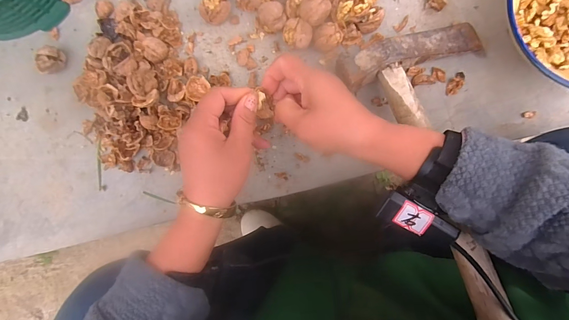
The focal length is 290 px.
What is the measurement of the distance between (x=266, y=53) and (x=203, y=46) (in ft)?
0.284

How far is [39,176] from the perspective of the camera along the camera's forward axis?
40.8cm

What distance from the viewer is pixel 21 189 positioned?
40.9cm

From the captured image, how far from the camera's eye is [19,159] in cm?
41.1

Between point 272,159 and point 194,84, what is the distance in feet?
0.462

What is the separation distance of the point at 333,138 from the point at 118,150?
28.8cm

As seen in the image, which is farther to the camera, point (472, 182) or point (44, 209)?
point (44, 209)

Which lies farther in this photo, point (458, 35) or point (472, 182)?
point (458, 35)

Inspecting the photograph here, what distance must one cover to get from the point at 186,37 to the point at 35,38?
22.2cm

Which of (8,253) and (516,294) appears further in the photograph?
(8,253)

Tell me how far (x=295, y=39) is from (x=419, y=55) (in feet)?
0.488

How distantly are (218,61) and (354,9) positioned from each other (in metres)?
0.185

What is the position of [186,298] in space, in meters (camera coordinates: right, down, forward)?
(-0.081, 0.115, 0.241)

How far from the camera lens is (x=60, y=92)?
1.337 feet

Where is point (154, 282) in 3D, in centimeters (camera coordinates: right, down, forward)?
(-10.6, 10.0, 23.8)

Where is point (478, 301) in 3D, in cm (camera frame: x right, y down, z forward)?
(18.8, 13.7, 28.4)

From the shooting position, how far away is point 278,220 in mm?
622

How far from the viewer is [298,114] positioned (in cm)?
27.0

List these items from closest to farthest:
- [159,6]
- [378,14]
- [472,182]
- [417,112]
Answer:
[472,182]
[417,112]
[378,14]
[159,6]

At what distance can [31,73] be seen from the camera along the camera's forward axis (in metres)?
0.407

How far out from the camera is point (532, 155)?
0.718 feet

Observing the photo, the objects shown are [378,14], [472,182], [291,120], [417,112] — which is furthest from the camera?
[378,14]

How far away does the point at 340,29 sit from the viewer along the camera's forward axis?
14.44 inches
